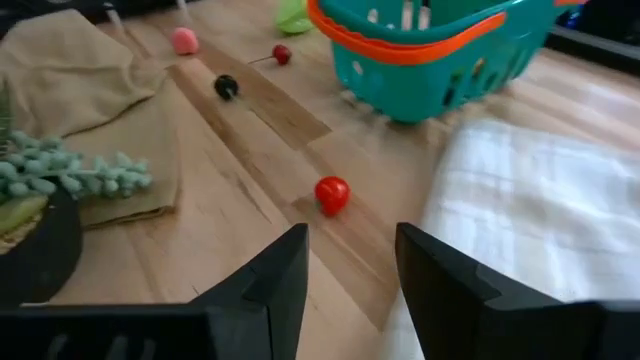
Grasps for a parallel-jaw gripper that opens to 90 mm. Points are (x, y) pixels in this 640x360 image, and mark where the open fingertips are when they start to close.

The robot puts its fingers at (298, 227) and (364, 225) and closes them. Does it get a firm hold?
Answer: No

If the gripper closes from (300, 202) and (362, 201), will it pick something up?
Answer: Yes

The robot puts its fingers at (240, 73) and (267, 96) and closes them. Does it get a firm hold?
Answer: No

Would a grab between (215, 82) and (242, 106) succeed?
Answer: Yes

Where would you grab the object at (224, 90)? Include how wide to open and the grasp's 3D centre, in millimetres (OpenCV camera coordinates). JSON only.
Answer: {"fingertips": [[207, 96], [247, 89]], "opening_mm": 41, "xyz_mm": [-102, -91, 338]}

